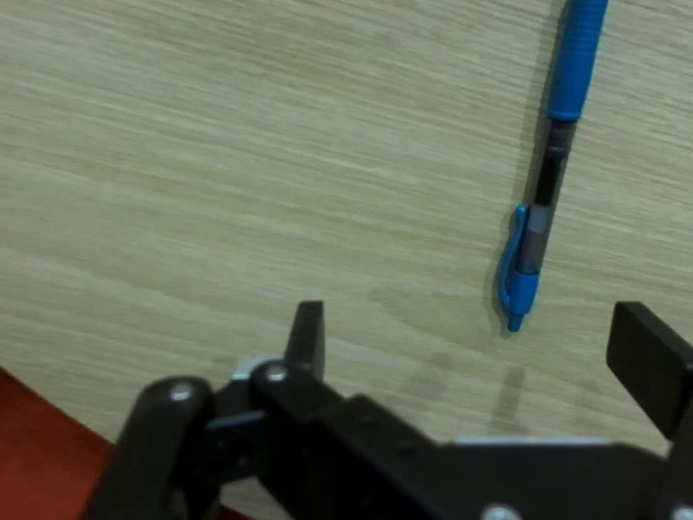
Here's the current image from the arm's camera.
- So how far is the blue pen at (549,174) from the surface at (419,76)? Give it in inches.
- 2.2 inches.
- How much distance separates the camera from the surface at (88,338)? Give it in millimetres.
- 228 millimetres.
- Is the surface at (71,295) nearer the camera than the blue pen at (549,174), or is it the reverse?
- The blue pen at (549,174).
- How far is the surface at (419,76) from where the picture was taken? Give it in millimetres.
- 175 millimetres.
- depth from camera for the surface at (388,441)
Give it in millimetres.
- 87 millimetres.
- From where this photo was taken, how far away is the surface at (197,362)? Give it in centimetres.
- 23.4 centimetres.
